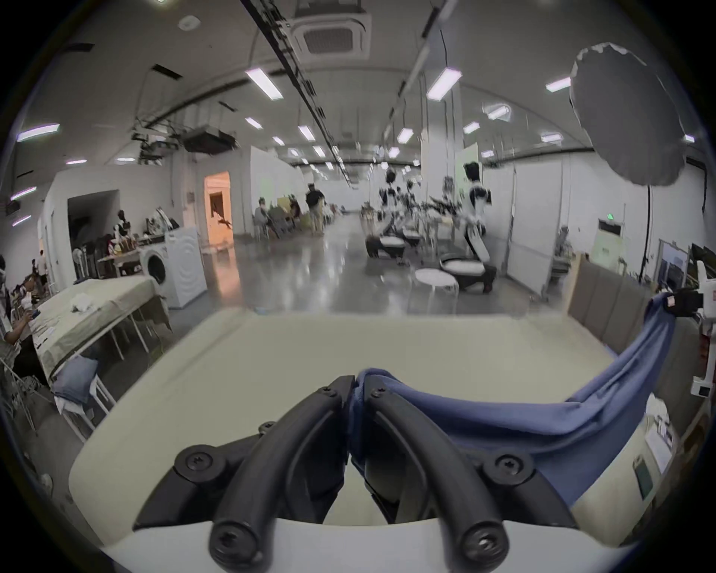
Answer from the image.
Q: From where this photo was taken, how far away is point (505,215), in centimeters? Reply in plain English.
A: The depth is 287 cm.
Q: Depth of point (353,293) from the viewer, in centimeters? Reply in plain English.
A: It's 245 cm away.
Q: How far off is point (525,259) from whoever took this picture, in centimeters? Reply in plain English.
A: Depth: 247 cm.
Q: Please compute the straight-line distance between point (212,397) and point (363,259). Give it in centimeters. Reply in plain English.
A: approx 358 cm
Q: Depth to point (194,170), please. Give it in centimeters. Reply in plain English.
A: The depth is 518 cm.
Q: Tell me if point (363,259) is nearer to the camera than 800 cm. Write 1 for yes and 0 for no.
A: 1
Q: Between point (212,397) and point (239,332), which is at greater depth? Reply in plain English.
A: Point (239,332) is the more distant one.
